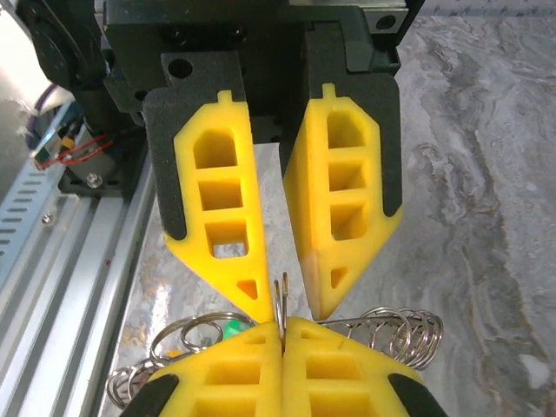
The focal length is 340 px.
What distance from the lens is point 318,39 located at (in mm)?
91

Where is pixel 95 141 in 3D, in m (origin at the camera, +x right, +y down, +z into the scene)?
(-0.186, -0.069, 0.342)

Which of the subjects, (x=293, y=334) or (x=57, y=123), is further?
(x=57, y=123)

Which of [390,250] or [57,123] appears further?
[57,123]

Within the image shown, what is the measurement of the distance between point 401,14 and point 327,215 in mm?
69

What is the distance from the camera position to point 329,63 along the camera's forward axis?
0.09 m

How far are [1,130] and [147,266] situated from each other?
0.836 feet

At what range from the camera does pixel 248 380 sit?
0.239 feet

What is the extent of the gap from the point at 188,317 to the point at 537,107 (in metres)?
0.46

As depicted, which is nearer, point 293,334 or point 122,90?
point 293,334

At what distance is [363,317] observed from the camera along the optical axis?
0.799 ft

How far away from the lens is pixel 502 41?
1.631 ft

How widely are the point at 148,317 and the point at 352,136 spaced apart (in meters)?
0.22

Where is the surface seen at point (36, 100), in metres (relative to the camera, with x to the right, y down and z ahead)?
(-0.288, -0.129, 0.399)

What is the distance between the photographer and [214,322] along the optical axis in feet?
0.81

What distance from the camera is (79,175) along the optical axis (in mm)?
323

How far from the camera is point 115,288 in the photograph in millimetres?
264

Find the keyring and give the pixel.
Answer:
[280, 304]
